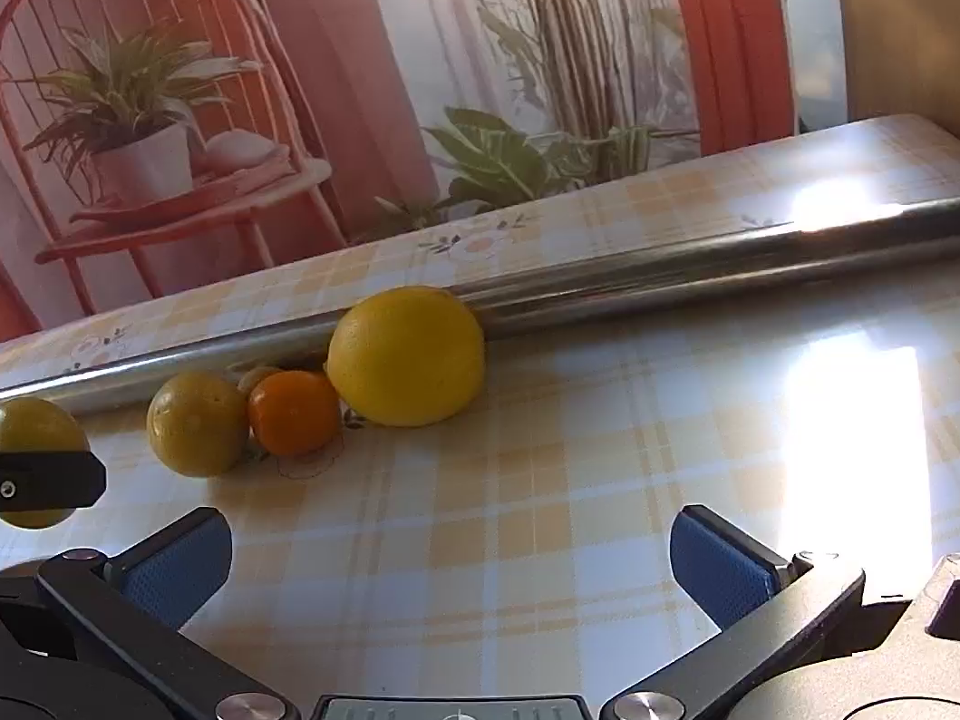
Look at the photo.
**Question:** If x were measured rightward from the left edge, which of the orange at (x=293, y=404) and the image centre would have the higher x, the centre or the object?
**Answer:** the centre

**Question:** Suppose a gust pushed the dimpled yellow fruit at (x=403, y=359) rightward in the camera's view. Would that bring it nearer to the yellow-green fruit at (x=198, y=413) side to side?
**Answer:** no

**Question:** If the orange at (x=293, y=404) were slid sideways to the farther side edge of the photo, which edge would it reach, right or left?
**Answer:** right

